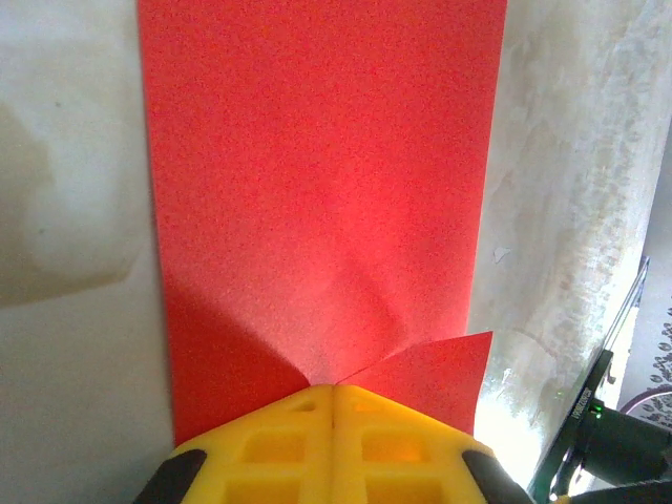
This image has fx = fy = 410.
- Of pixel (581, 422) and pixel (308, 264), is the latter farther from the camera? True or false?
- False.
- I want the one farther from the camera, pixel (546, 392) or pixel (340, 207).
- Pixel (546, 392).
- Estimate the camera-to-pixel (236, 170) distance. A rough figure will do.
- Approximately 7 centimeters.
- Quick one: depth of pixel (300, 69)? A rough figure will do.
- Approximately 7 centimeters.
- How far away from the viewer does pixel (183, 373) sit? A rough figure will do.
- Approximately 7 centimeters.
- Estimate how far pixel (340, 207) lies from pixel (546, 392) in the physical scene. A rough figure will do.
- Approximately 26 centimeters.
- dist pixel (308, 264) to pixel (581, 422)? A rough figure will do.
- Approximately 38 centimeters.
